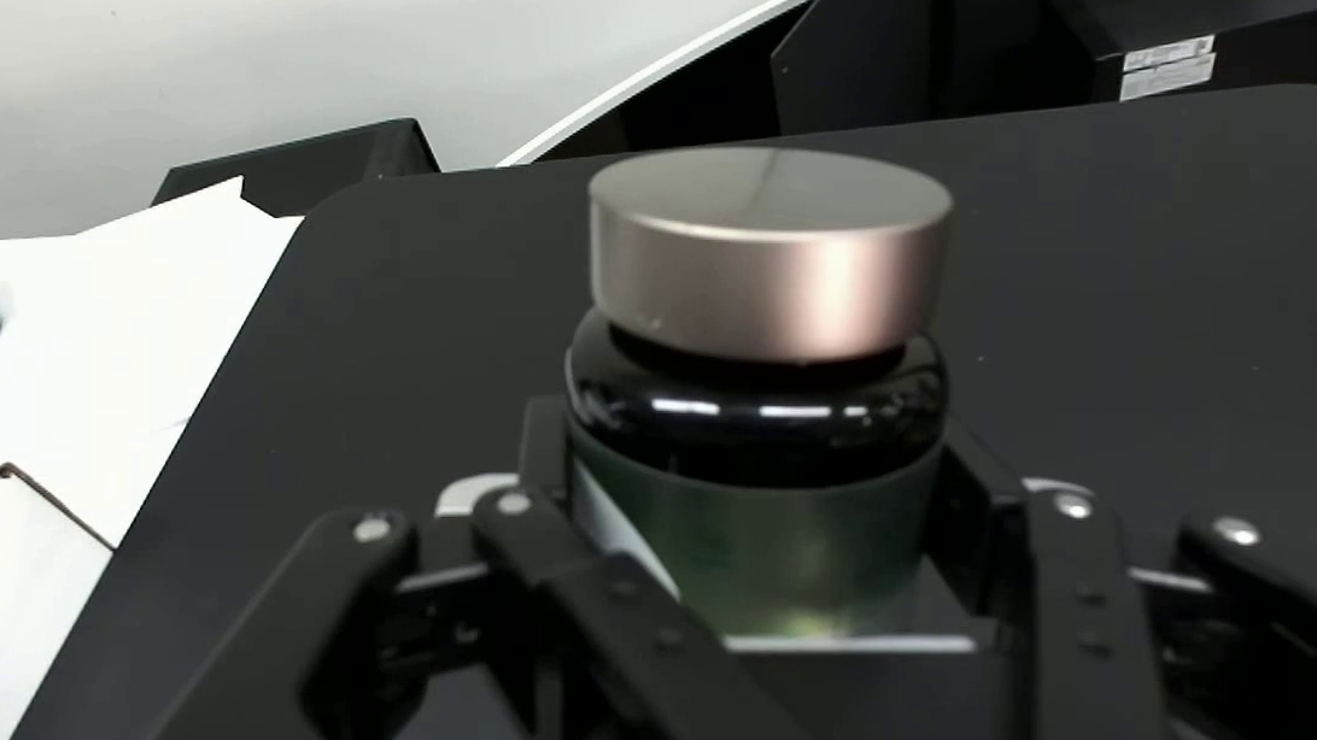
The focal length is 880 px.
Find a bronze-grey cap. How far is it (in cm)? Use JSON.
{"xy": [764, 247], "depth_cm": 11.7}
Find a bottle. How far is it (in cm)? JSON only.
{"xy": [759, 383], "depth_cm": 12.7}
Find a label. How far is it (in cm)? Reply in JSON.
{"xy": [1187, 72], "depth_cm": 109.4}
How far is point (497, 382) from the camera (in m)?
0.528
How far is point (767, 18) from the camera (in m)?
1.174
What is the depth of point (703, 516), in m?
0.129
